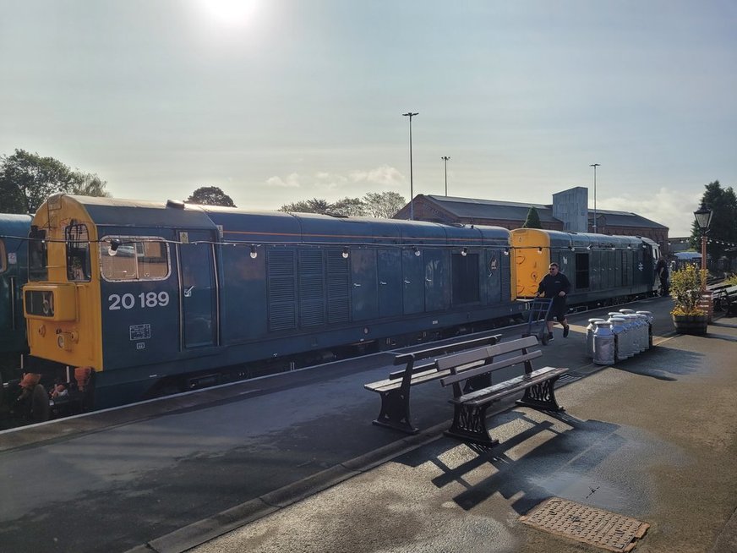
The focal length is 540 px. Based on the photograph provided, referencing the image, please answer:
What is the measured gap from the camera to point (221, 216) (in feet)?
31.5

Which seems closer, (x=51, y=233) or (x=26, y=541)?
(x=26, y=541)

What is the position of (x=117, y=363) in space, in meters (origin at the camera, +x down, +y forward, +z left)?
(1.25, 7.73, 3.61)

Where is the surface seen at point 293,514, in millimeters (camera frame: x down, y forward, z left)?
(2048, 4629, 644)

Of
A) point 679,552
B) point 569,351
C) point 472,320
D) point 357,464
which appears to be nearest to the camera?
point 679,552

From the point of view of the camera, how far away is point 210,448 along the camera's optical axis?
6168mm

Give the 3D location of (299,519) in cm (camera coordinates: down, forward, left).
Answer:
(205, 454, 58)

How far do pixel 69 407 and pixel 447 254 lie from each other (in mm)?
9350

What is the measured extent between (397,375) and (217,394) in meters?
3.38

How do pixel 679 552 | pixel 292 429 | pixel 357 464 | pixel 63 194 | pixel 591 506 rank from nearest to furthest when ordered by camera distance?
pixel 679 552
pixel 591 506
pixel 357 464
pixel 292 429
pixel 63 194

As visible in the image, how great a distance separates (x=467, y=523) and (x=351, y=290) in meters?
7.55

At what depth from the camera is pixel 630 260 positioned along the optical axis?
24.2 meters

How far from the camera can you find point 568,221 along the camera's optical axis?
59312 millimetres

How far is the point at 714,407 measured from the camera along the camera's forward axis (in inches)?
296

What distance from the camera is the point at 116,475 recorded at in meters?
5.46

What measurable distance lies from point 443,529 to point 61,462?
4.16 meters

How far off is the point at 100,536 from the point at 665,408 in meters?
7.06

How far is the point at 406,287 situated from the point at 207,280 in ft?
18.0

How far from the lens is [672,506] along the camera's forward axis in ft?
15.3

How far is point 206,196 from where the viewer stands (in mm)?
52031

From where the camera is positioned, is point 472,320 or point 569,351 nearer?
point 569,351

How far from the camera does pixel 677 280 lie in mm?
14031

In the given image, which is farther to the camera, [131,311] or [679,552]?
[131,311]
